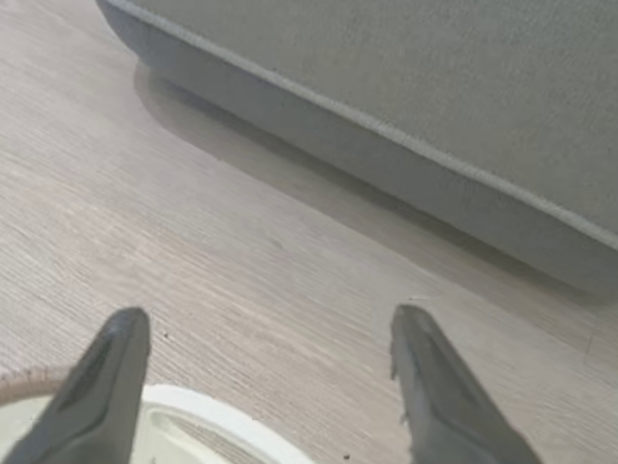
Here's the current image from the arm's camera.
Query: Now find how far the surface at [317, 141] is from the surface at [315, 402]. Measure in meters. Round it.
Result: 0.20
Query: Now find how far the surface at [197, 457] is from the surface at [50, 278]. Measure in meters. Round it.
Result: 0.26
Query: Now find how far the surface at [252, 344] is from the surface at [517, 404]. Measure in meters. Round it.
Result: 0.20
Query: How far into the scene is the surface at [50, 278], counting from the camera in meters? Round it.
Result: 0.45
Query: Estimate the distance between the camera and the surface at [197, 457]. Measure in meters. Round it.
Result: 0.25
Query: Range to the surface at [317, 141] in meters? Round it.
Result: 0.49
Query: What's the depth to the surface at [457, 45] in meters? Round it.
Result: 0.37
Query: For this image, determine the depth of the surface at [315, 402]. Measure in meters. Round it.
Result: 0.43
